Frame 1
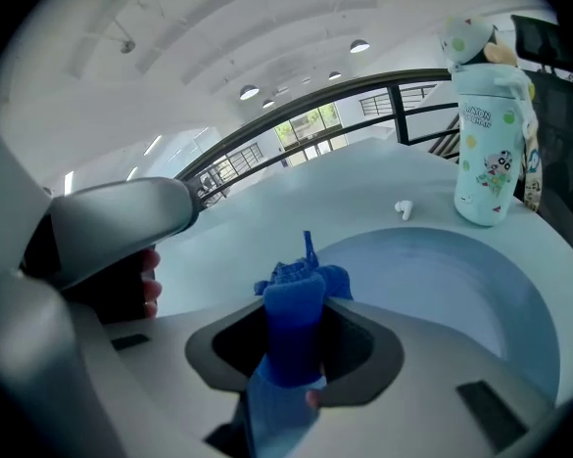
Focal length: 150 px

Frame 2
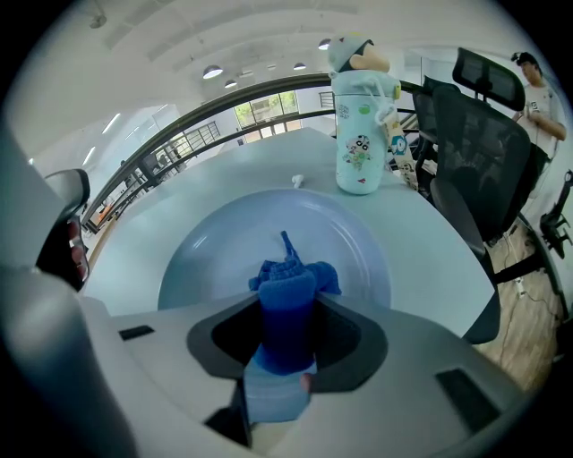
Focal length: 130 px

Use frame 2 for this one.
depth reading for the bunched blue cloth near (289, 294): 79 millimetres
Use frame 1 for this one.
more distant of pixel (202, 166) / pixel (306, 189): pixel (202, 166)
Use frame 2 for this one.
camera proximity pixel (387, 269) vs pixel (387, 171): pixel (387, 269)
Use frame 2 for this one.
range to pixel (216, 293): 140 millimetres
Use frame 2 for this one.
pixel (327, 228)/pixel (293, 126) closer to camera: pixel (327, 228)
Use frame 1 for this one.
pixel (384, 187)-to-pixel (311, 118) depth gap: 4698 millimetres
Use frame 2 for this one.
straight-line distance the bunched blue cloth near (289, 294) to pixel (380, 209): 179 millimetres
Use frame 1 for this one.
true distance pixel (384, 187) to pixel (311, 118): 6438 millimetres
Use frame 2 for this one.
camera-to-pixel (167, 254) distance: 205 millimetres
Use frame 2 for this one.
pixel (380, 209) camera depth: 173 millimetres
